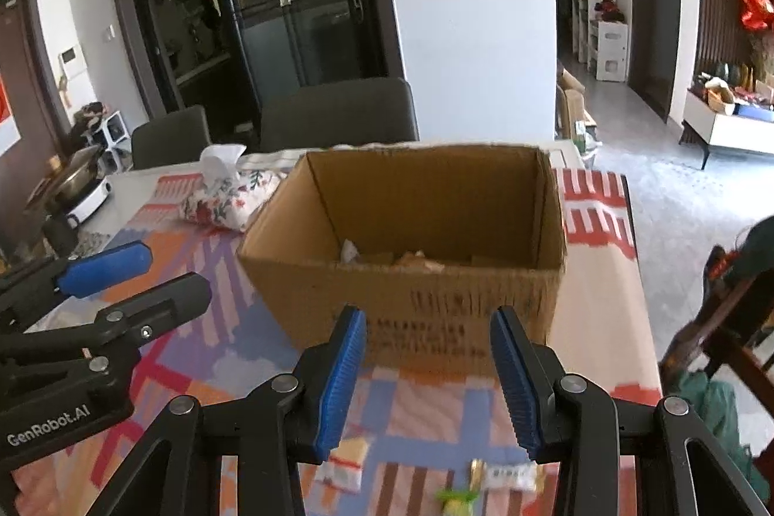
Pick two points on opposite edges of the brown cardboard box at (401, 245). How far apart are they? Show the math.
True size: about 19.4 cm
Edges: (401, 149), (401, 366)
Size in the image = 366 - 149 = 217 px
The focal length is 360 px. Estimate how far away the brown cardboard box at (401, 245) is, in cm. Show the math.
Distance = focal length * true size / size in the image = 360 * 19.4 / 217 = 32.2 cm
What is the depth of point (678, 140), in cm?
198.8
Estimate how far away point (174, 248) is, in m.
0.50
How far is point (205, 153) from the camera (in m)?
0.52
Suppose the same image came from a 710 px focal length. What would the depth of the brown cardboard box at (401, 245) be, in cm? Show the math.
Distance = focal length * true size / size in the image = 710 * 19.4 / 217 = 63.5 cm
